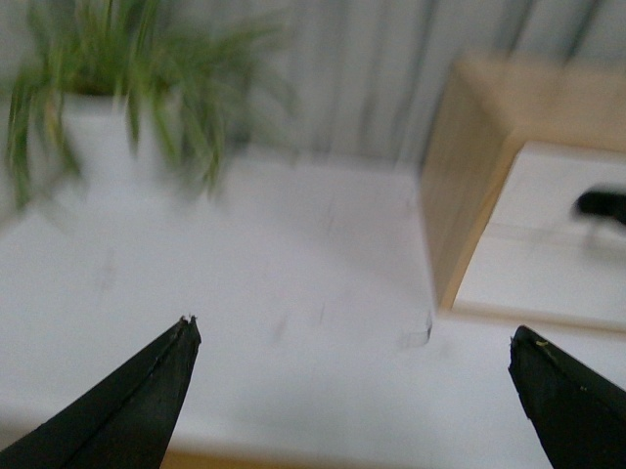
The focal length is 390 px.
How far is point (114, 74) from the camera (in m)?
0.507
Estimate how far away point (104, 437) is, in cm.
6.4
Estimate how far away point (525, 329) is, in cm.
9.6
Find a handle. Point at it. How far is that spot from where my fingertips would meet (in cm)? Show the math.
Where the fingertips would meet: at (347, 322), depth: about 10.2 cm
Handle: at (601, 205), depth: about 31.7 cm
Ahead = object depth - fingertip depth = 31.7 - 10.2 = 21.5 cm
Right of the fingertips: about 22.7 cm
Down from the fingertips: about -5.0 cm
Straight-line distance = sqrt(ahead^2 + right^2 + down^2) = sqrt(21.5^2 + 22.7^2 + (-5.0)^2) = 31.7 cm
